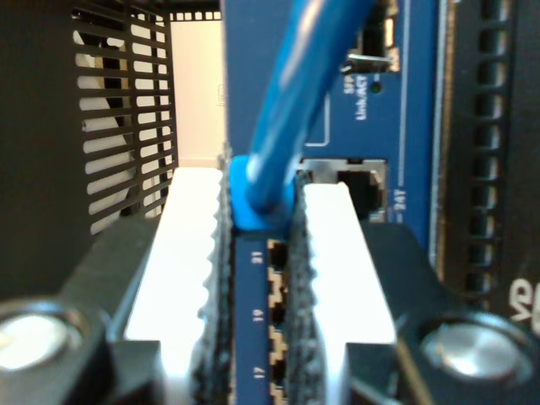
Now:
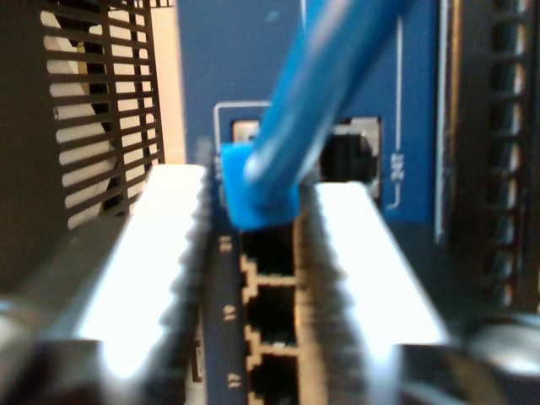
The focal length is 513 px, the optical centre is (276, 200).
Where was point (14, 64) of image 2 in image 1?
[49, 80]
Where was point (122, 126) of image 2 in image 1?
[141, 138]
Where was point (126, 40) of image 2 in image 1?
[147, 56]
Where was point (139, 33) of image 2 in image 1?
[159, 49]
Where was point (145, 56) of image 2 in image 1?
[164, 72]
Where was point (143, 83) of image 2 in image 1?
[161, 97]
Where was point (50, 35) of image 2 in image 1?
[80, 53]
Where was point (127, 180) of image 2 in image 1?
[144, 189]
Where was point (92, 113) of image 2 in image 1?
[115, 125]
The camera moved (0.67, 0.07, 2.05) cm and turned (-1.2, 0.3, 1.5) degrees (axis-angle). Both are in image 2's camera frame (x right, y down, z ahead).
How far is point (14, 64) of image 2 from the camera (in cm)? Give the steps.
In image 1: (49, 80)
Lens distortion: small
Corrected for the turn = (49, 80) rotated by (1.2, -0.3, -1.5) degrees = (41, 74)
Parallax in x = 41 - 14 = 27 px
Pixels from centre = 41 - 276 = -235 px
Depth = (focal length * move right - pixels from centre * move ahead) / parallax = (513 * 0.67 - (-235) * 2.05) / 27 = (343.71 - (-481.75)) / 27 = 825.46 / 27 = 30.6 cm
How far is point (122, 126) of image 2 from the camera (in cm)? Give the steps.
In image 1: (141, 138)
Lens distortion: small
Corrected for the turn = (141, 138) rotated by (1.2, -0.3, -1.5) degrees = (136, 131)
Parallax in x = 136 - 122 = 14 px
Pixels from centre = 136 - 276 = -140 px
Depth = (focal length * move right - pixels from centre * move ahead) / parallax = (513 * 0.67 - (-140) * 2.05) / 14 = (343.71 - (-287)) / 14 = 630.71 / 14 = 45.1 cm
